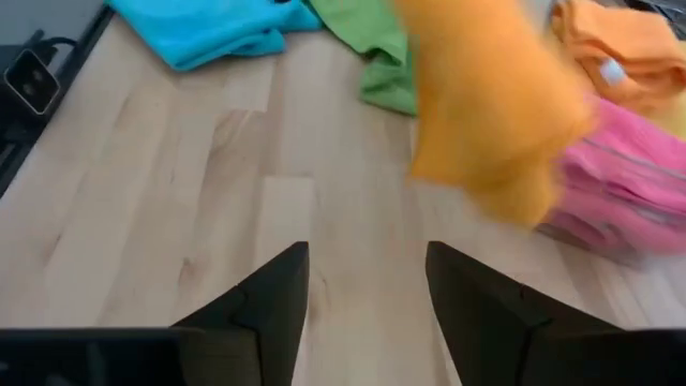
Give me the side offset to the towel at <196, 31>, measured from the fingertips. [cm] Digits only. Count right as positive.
-16.3
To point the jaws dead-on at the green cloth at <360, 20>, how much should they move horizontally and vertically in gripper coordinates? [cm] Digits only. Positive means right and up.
[1.5, 10.8]
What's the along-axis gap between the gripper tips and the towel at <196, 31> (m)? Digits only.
0.307
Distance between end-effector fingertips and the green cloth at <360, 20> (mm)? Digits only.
408
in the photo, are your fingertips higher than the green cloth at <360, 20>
no
